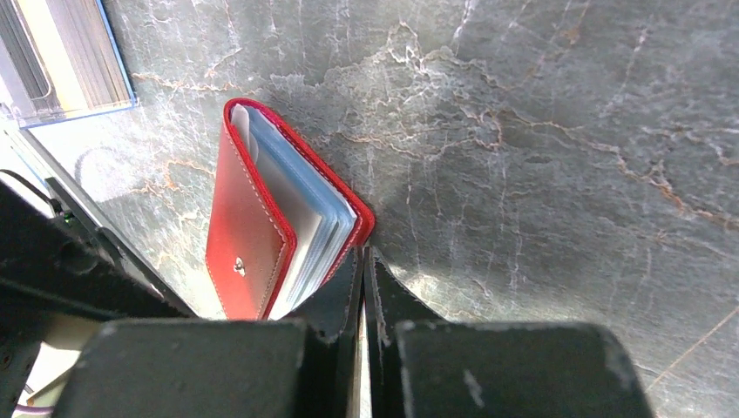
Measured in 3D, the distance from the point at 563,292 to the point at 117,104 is 26 cm.
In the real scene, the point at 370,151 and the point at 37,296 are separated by 10 cm, point to point.
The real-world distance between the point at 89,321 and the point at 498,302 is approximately 12 cm.
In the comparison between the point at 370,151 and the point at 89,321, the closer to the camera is the point at 89,321.
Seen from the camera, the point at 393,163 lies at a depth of 13 cm.
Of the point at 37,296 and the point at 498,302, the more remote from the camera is the point at 498,302.
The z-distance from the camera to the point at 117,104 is 23 cm.
